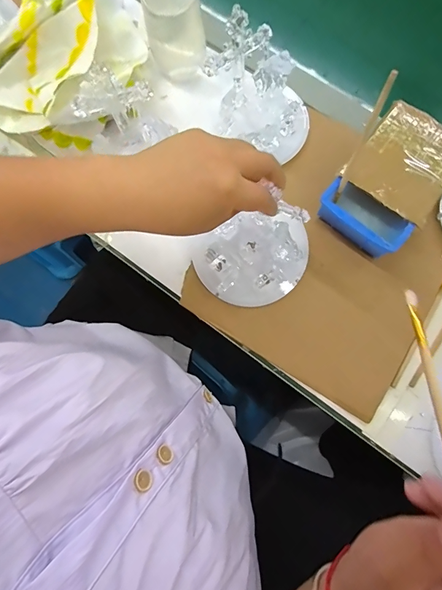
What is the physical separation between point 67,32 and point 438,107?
2.139ft

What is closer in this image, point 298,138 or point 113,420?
point 113,420

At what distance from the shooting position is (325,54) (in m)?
0.649

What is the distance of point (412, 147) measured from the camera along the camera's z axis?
1.213 ft

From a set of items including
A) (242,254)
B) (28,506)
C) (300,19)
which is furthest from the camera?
(300,19)

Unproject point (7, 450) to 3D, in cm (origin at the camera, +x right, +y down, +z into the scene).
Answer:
(-11.3, 8.2, 20.3)

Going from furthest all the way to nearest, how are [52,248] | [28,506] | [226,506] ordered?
[52,248]
[226,506]
[28,506]

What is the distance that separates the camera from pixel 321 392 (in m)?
0.385

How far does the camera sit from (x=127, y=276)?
76.2 cm

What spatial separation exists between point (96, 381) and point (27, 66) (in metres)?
0.387

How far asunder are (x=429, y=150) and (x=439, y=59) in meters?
0.401

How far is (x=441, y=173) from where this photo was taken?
0.366 meters

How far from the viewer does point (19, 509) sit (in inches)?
7.73

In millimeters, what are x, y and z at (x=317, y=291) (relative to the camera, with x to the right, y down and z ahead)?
(109, -4, 403)

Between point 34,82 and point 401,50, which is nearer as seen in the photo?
point 34,82

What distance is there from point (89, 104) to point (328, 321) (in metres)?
0.339

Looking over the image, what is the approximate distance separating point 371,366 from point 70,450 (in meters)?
0.299

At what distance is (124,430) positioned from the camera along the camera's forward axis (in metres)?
0.252

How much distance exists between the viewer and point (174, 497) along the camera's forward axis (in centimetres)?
24.6

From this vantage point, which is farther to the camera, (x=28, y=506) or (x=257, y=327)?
(x=257, y=327)

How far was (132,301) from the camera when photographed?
2.612ft

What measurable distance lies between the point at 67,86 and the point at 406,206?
14.87 inches

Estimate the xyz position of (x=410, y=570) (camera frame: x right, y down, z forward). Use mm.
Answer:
(100, 144, 191)
